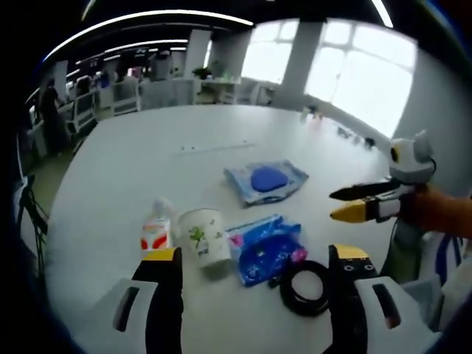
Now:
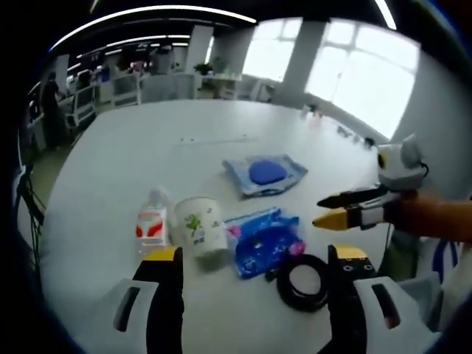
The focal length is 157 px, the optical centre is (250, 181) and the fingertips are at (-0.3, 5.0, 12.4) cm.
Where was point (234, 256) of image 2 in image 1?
[238, 265]
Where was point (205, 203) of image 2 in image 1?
[208, 214]
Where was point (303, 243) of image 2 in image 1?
[305, 249]
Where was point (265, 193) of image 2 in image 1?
[267, 200]
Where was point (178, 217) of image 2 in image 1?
[182, 229]
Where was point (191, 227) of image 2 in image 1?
[195, 238]
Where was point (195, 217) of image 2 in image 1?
[198, 229]
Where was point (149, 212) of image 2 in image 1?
[153, 224]
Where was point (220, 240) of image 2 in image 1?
[223, 250]
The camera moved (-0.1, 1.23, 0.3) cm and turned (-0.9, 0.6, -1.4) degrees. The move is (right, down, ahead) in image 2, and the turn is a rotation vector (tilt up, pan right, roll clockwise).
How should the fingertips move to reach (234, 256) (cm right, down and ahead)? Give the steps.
Match in image 1: (238, 265)
Lens distortion: small
Corrected for the turn = (238, 265) rotated by (0.9, -0.6, 1.4) degrees = (234, 262)
Disparity in y = 262 - 256 = 6 px, too small to triangulate
Depth ≈ 21.5 cm
Right of the camera ≈ -2.4 cm
Down from the camera ≈ 11.1 cm
Offset = (right, down, depth) - fingertips = (-2.4, 11.1, 21.5) - (-0.3, 5.0, 12.4) = (-2.1, 6.1, 9.1) cm
Between the fingers? no
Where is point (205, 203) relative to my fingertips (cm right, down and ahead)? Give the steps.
Match in image 1: (208, 214)
Lens distortion: small
Corrected for the turn = (208, 214) rotated by (0.9, -0.6, 1.4) degrees = (206, 210)
Disparity in y = 210 - 203 = 7 px, too small to triangulate
Depth ≈ 21.9 cm
Right of the camera ≈ -6.5 cm
Down from the camera ≈ 3.1 cm
Offset = (right, down, depth) - fingertips = (-6.5, 3.1, 21.9) - (-0.3, 5.0, 12.4) = (-6.2, -1.9, 9.5) cm
Between the fingers? no
